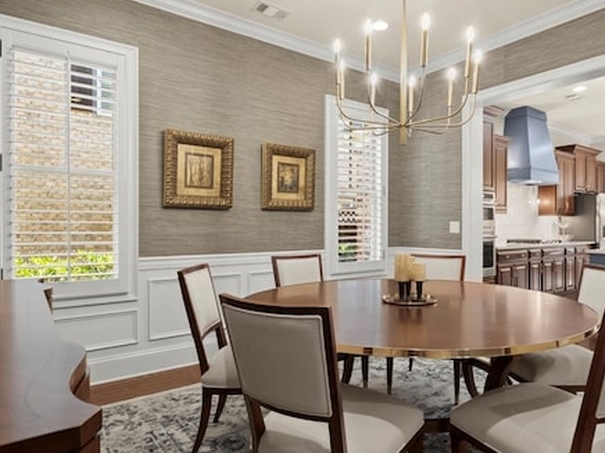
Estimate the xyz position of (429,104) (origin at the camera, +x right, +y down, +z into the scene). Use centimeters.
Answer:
(136, -130, 461)

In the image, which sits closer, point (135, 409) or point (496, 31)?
point (135, 409)

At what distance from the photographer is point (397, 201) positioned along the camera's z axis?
16.3 feet

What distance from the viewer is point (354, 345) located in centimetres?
148

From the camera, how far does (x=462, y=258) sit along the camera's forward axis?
10.7 ft

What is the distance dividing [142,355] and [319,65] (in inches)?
119

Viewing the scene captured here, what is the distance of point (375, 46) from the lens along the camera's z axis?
165 inches

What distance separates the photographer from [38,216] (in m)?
3.13

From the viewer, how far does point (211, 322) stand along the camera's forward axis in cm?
246

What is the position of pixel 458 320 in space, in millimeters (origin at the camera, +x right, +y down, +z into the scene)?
(652, 394, 1774)

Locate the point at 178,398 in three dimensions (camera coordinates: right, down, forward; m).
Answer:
(-0.81, 1.14, 3.03)

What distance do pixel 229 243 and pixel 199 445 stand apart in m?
1.92

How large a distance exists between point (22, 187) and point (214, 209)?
1.29m

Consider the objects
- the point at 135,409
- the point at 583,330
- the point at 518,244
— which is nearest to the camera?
the point at 583,330

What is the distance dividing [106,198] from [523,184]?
5.92 meters

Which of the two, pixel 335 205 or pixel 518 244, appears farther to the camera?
pixel 518 244

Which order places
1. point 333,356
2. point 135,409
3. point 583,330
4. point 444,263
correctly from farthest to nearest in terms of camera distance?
point 444,263
point 135,409
point 583,330
point 333,356

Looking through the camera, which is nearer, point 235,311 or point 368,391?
point 235,311

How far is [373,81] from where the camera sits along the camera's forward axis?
2435 millimetres

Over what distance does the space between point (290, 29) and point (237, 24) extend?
45cm

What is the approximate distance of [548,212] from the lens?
270 inches

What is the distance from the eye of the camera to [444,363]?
350 cm

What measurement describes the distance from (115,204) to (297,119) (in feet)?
5.79
